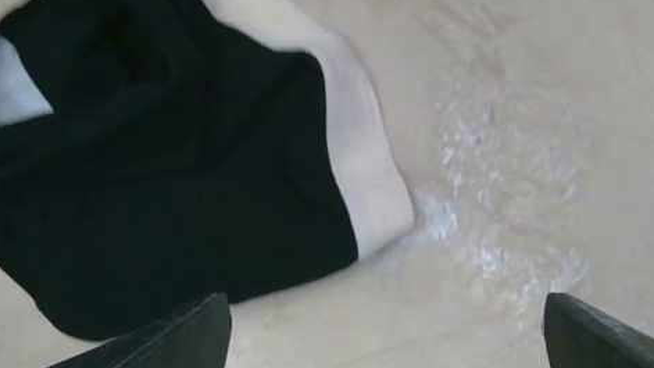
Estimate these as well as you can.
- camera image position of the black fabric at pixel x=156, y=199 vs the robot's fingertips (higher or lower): higher
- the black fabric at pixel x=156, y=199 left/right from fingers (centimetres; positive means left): 12.3
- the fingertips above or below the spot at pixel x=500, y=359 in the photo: above
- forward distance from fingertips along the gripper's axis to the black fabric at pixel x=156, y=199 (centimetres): 14.1
